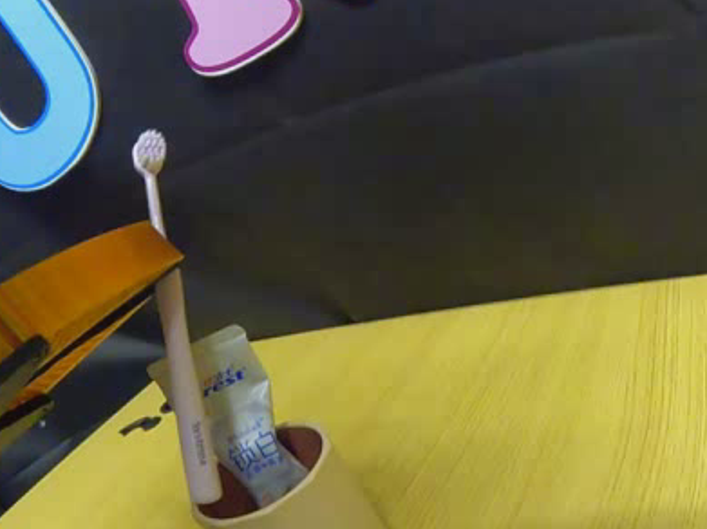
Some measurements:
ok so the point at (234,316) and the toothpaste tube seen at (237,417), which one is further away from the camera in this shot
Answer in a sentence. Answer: In this photo, of the point at (234,316) and the toothpaste tube seen at (237,417), the more distant one is the point at (234,316).
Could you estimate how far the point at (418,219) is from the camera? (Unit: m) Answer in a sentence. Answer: The point at (418,219) appears at a camera distance of 0.519m.
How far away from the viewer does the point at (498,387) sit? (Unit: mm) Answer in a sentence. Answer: The camera sees the point at (498,387) at a depth of 406mm.
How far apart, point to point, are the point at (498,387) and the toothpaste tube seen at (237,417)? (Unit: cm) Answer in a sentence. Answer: In the real scene, the point at (498,387) and the toothpaste tube seen at (237,417) are separated by 21.4cm, point to point.
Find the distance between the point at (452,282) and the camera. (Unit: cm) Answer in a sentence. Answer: The depth of the point at (452,282) is 55.5cm.
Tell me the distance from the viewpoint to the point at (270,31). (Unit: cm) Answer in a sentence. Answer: The camera sees the point at (270,31) at a depth of 44.7cm.
